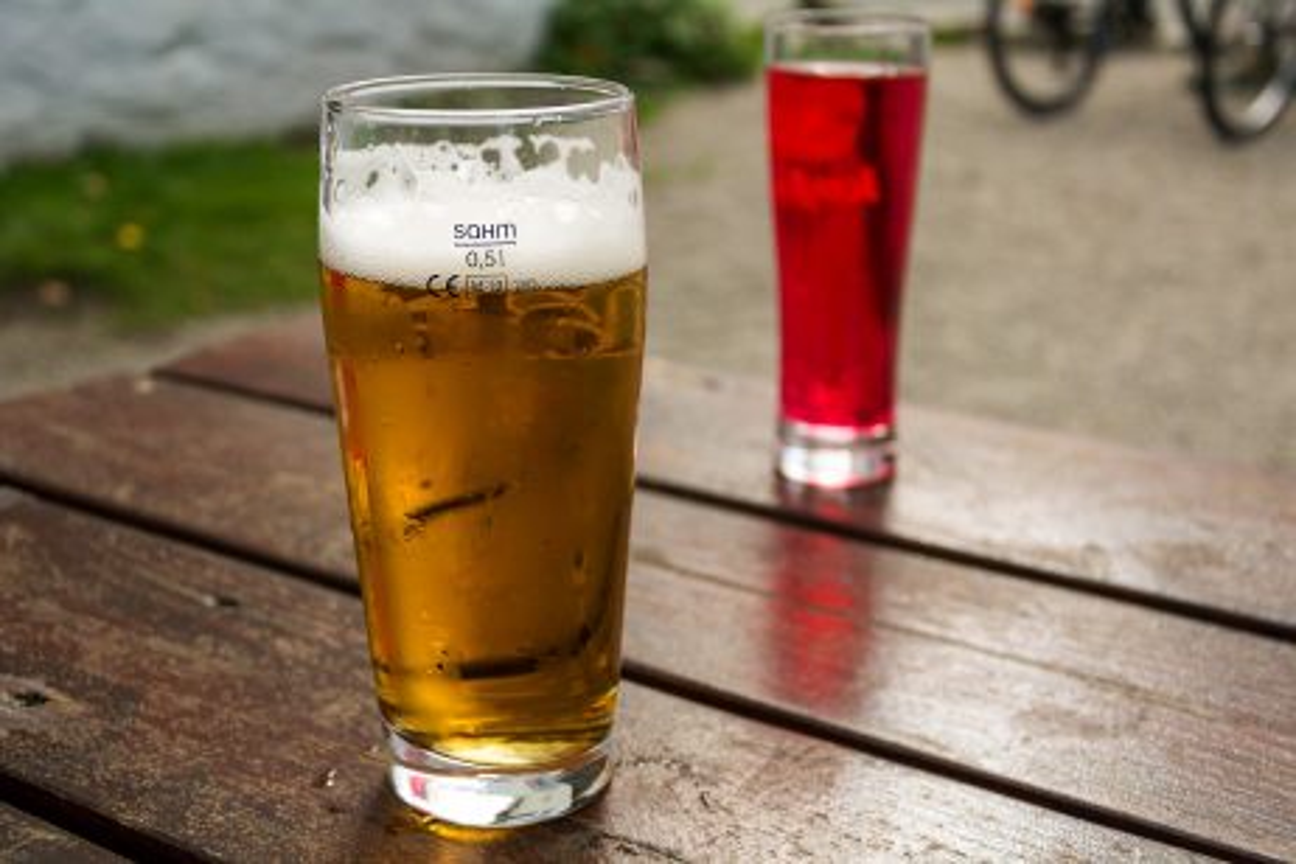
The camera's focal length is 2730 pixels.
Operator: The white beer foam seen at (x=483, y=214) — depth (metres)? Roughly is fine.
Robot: 0.66
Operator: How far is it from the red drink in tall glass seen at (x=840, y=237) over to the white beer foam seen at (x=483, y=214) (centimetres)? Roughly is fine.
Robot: 31
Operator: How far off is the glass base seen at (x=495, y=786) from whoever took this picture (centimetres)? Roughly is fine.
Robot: 68
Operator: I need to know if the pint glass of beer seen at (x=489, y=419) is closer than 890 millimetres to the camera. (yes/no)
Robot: yes
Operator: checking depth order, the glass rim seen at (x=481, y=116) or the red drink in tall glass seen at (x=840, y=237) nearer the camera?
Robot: glass rim
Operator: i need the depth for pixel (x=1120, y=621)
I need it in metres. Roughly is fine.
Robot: 0.81
